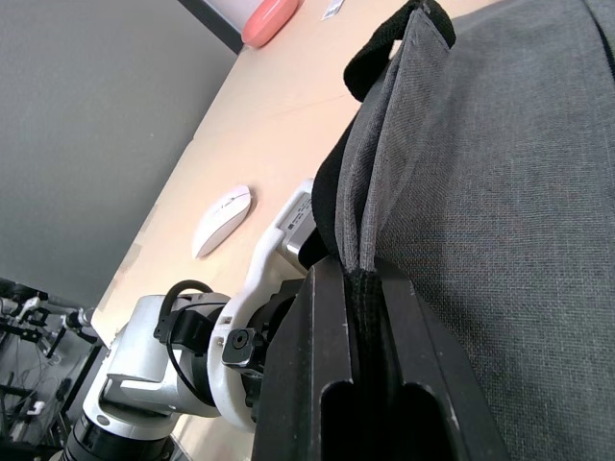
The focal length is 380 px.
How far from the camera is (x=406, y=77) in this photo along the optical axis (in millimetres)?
103

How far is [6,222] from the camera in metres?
0.64

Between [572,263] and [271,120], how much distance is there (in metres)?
0.45

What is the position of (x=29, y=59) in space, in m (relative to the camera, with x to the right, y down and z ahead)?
(-0.485, -0.292, 0.640)

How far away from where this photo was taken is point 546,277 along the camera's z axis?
105mm

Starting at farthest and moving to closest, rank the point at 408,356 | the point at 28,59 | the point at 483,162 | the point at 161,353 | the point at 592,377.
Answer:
the point at 28,59
the point at 161,353
the point at 483,162
the point at 592,377
the point at 408,356

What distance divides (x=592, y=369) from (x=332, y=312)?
2.62 inches

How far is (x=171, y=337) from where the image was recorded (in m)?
0.17

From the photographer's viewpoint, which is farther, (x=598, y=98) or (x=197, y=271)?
(x=197, y=271)

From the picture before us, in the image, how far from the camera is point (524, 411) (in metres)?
0.09

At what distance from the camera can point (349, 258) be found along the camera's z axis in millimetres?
82

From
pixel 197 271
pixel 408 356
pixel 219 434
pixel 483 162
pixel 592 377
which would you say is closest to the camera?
pixel 408 356

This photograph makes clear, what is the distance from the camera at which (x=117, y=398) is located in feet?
0.72

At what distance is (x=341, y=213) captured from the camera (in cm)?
8.9

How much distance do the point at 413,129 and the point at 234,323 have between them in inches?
4.06

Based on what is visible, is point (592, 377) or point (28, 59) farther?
point (28, 59)

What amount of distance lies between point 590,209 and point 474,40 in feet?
0.41

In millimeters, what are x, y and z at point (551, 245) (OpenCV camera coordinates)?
(71, 5, 111)

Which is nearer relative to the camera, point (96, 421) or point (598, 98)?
point (598, 98)

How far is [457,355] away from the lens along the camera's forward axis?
63 millimetres

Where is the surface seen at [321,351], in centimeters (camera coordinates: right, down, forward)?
(0.2, 2.0, 6.2)

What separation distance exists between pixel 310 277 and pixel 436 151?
8.3cm

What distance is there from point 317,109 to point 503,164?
325 mm
